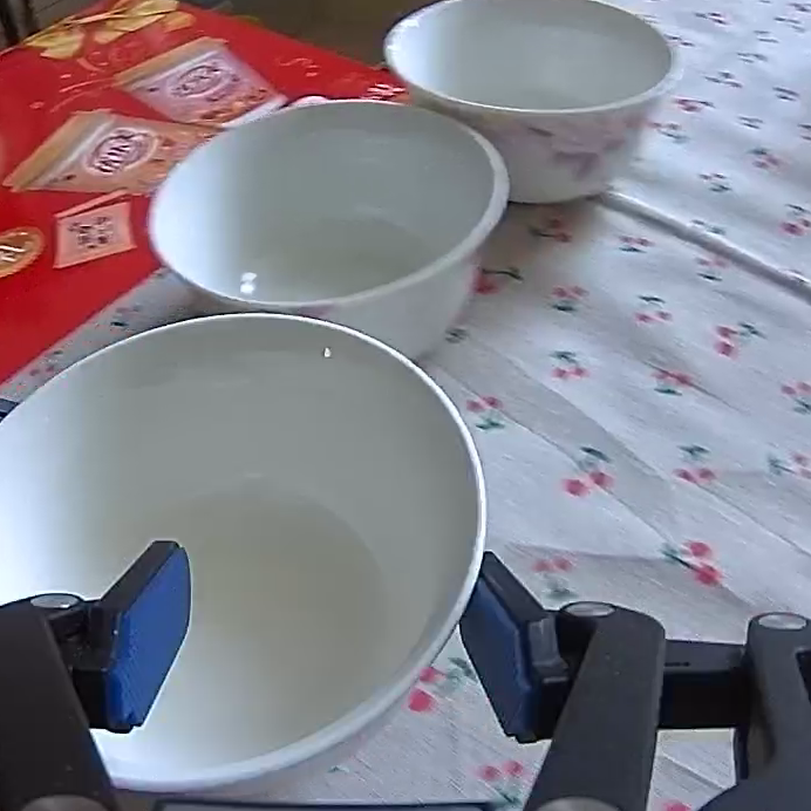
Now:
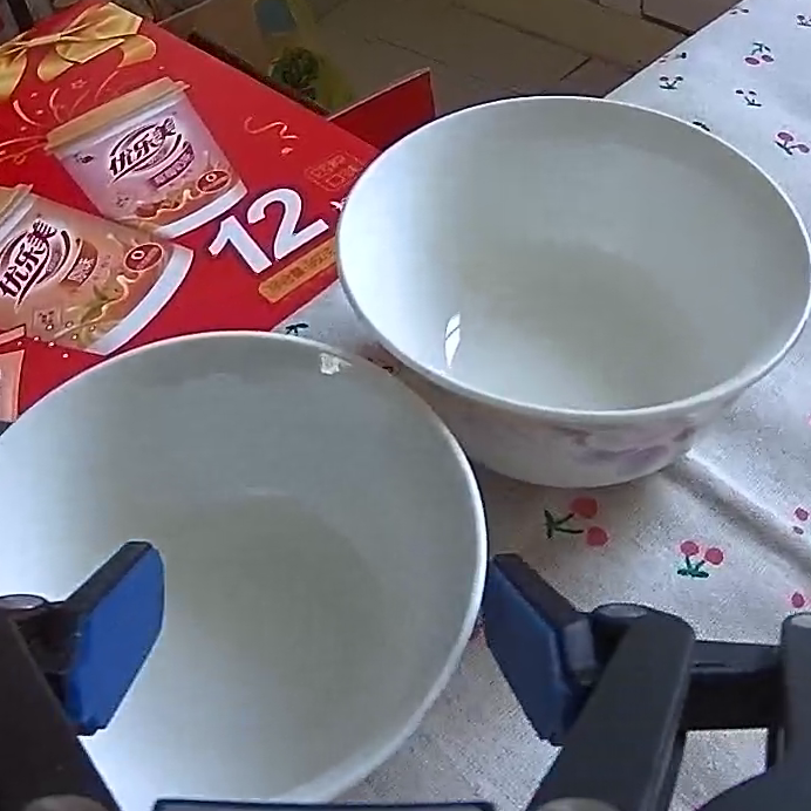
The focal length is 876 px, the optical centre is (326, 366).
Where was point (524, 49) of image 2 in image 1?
hidden
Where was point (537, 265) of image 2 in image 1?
[507, 97]
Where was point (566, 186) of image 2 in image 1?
[523, 45]
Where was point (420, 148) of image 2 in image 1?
[429, 18]
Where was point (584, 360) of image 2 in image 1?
hidden
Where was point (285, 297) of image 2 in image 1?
hidden
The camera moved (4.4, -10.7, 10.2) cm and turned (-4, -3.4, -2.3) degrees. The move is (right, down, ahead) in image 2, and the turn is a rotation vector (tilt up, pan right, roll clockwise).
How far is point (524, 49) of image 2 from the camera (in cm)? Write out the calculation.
Same point in image 1: hidden, so can't triangulate
Depth by eye ≈ 136.3 cm
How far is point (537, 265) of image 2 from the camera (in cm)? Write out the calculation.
Same point in image 1: (507, 97)
Lens distortion: too large to triangulate
Depth by eye ≈ 23.8 cm
